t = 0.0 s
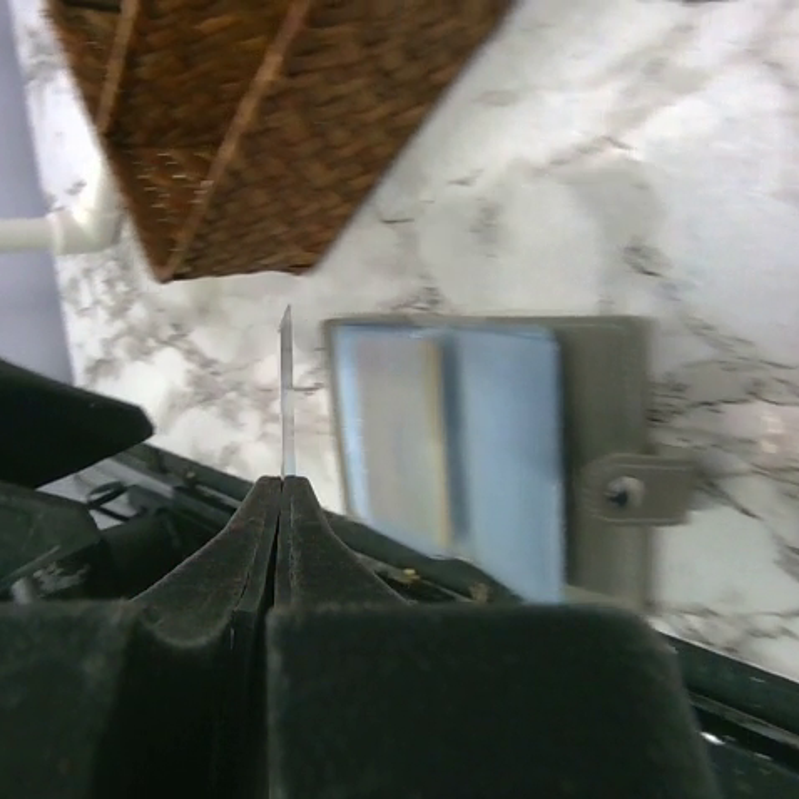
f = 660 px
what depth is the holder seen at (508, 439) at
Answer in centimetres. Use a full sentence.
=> The holder seen at (508, 439) is at a depth of 22.5 cm.
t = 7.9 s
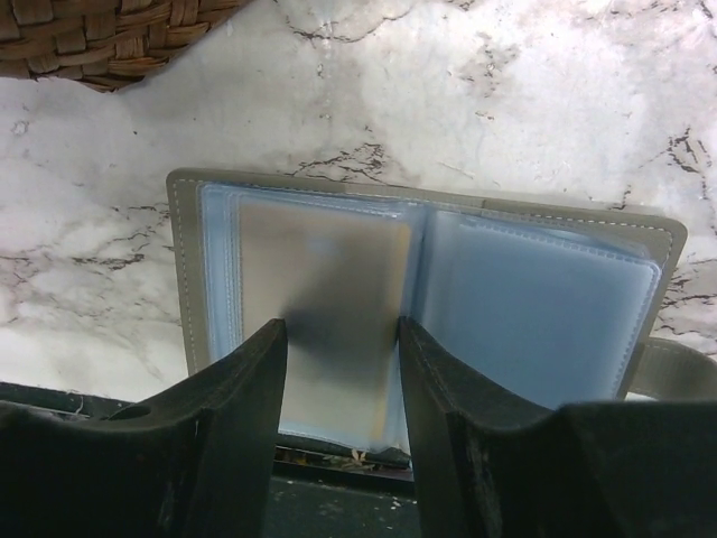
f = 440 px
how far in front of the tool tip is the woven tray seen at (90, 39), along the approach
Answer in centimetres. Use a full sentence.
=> Along the tool axis, the woven tray seen at (90, 39) sits beyond the tool tip by 2.3 cm.
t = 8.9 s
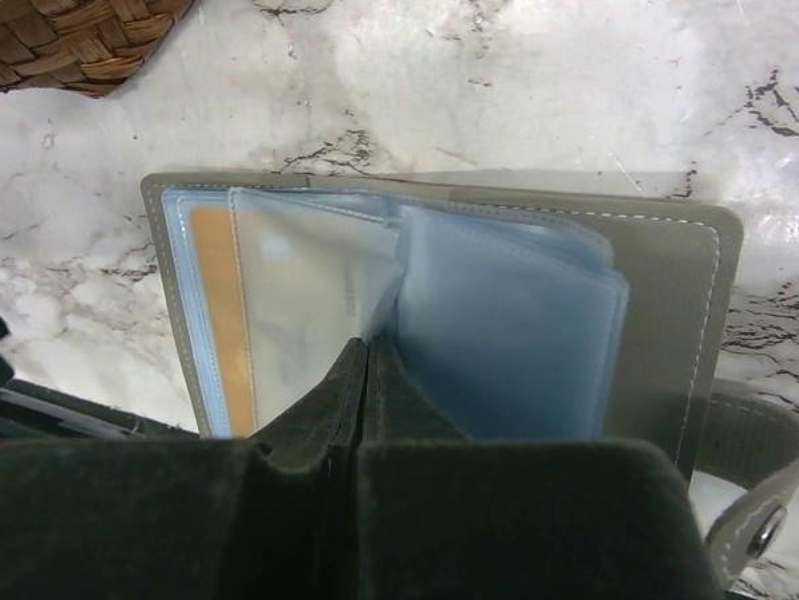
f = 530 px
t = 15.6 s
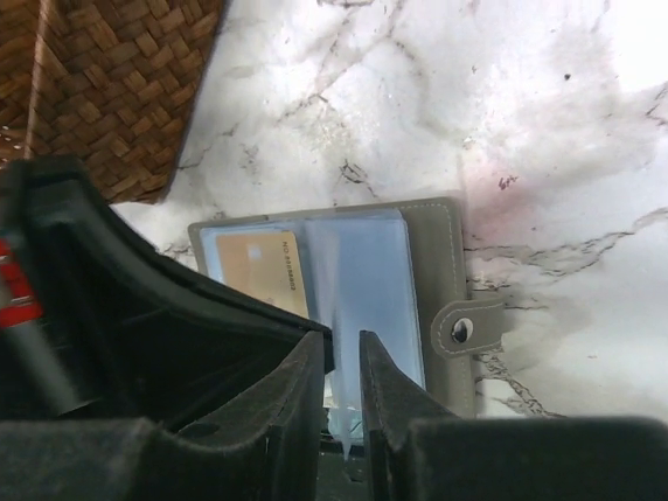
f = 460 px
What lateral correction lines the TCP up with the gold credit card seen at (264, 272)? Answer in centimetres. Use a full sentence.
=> Relative to the jaws, the side-to-side position of the gold credit card seen at (264, 272) is 4.3 cm to the left.
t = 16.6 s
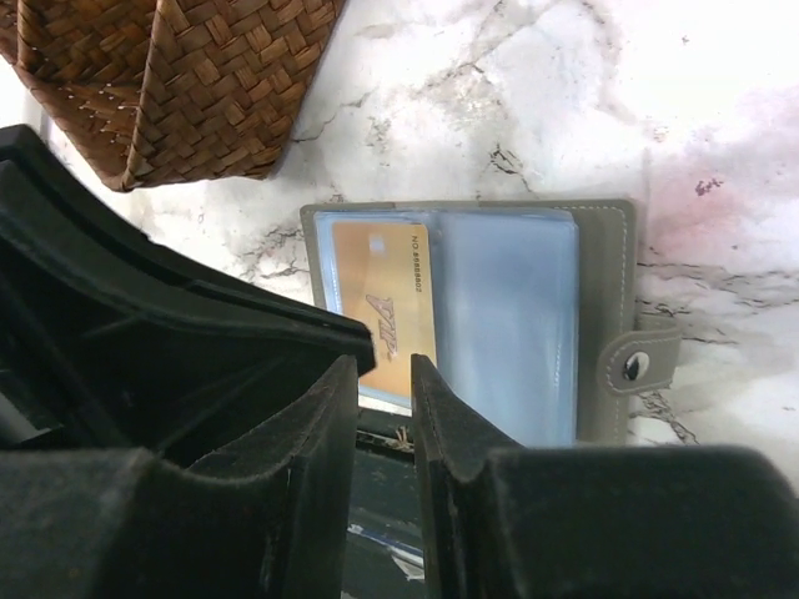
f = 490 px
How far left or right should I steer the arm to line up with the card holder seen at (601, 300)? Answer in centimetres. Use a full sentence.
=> The TCP must translate sideways to align with the card holder seen at (601, 300), by 8.0 cm to the right.
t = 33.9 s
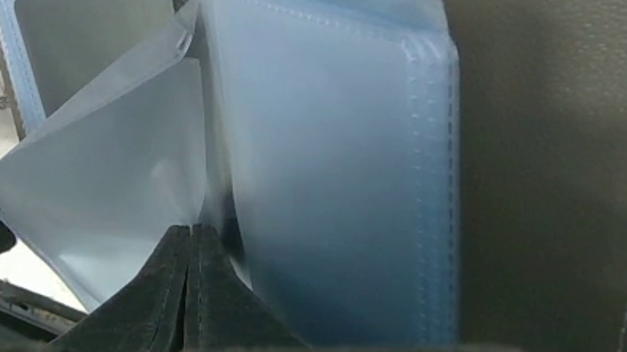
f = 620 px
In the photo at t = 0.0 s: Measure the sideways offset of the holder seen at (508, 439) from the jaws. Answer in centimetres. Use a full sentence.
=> The side offset from the fingertips to the holder seen at (508, 439) works out to 7.4 cm to the right.
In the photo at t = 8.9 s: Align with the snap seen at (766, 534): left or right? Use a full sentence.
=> The lateral correction needed for the snap seen at (766, 534) is to the right.
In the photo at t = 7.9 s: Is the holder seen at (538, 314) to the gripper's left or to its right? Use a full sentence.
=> Relative to the gripper, the holder seen at (538, 314) is on the right.
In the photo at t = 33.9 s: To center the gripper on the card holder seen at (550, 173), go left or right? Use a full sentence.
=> The card holder seen at (550, 173) is positioned to the gripper's right.
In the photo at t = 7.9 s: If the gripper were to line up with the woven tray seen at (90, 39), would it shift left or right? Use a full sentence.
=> To line up with the woven tray seen at (90, 39), the gripper must shift left.
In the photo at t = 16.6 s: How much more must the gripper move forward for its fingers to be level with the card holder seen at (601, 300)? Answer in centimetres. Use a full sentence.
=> In the gripper's forward direction, the gap from the tips to the card holder seen at (601, 300) measures 3.7 cm.
